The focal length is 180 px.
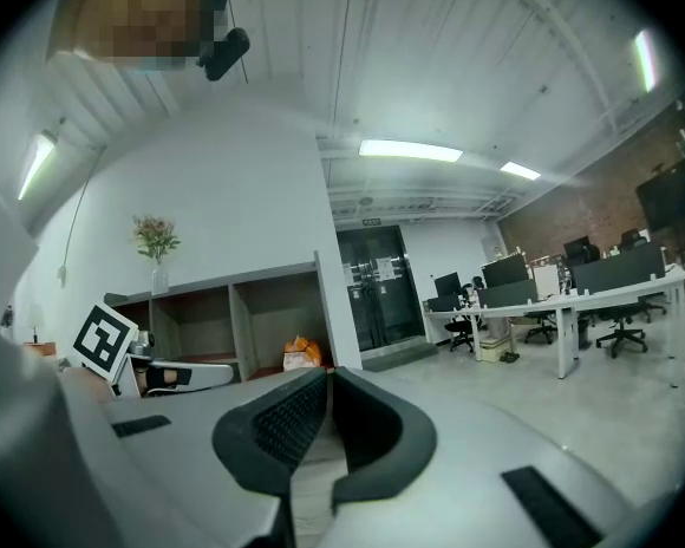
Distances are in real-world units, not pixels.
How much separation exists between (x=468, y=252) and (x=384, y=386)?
5.250 metres

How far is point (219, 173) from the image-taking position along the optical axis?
27.92 inches

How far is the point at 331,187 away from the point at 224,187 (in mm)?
2246

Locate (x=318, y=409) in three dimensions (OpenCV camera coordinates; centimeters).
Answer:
(-1.4, 8.0, 8.9)

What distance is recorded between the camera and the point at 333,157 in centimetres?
207.5

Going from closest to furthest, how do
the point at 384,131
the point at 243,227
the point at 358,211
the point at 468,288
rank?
the point at 243,227 → the point at 384,131 → the point at 468,288 → the point at 358,211

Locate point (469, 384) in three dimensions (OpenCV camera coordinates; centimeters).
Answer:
(153.1, 129.7, 166.9)

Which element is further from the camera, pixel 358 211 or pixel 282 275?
pixel 358 211

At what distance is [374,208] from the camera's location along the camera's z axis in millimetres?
3558

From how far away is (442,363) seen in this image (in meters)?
2.585

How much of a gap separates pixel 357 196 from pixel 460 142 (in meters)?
1.849

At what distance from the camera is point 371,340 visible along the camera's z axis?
11.248 feet

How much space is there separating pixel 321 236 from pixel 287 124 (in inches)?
29.82

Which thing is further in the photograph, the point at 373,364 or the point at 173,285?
the point at 373,364

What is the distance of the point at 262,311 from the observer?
0.577 meters

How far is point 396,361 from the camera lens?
9.836ft

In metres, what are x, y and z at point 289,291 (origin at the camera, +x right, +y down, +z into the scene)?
(-0.182, 0.059, 0.601)

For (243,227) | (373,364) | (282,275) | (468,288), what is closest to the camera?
(282,275)

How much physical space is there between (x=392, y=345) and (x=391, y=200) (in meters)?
2.875

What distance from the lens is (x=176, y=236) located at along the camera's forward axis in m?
0.570

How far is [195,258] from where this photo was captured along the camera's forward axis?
1.997 ft

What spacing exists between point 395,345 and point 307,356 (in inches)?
132.04

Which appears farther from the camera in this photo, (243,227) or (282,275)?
(243,227)
